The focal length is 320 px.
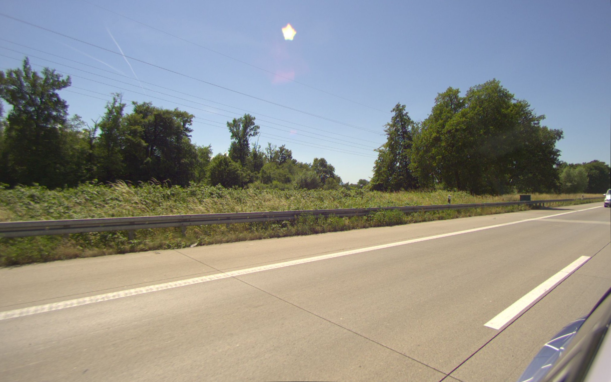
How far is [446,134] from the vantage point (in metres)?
34.1

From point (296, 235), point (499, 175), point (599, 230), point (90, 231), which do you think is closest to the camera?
point (90, 231)

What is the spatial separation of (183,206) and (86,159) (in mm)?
74434

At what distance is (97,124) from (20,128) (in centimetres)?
1448

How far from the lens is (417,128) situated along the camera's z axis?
4572 cm

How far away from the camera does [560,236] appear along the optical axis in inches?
397

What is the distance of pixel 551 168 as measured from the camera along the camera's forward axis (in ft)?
176

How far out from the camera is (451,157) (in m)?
35.7

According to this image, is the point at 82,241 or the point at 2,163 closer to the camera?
the point at 82,241

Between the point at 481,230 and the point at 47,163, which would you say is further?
the point at 47,163

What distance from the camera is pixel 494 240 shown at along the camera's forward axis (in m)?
9.20

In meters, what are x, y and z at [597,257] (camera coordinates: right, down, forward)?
(6.41, 1.46, 6.84)

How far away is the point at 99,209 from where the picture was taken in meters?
8.46

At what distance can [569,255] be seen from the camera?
23.4ft

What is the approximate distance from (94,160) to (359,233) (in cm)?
7858

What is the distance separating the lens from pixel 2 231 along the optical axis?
6280 millimetres

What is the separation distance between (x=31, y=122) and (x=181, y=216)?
273 feet

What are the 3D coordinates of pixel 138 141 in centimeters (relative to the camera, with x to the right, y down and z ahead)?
(-3859, -1058, 7503)

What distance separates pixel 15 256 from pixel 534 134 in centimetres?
7065

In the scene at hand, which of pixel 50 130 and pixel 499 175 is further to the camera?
pixel 50 130

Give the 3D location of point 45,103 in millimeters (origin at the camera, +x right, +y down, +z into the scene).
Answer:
(-54449, -17146, 67054)

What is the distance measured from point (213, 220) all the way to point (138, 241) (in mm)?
2120

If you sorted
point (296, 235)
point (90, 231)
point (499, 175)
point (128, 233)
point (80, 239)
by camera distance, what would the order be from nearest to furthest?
point (80, 239) → point (90, 231) → point (128, 233) → point (296, 235) → point (499, 175)
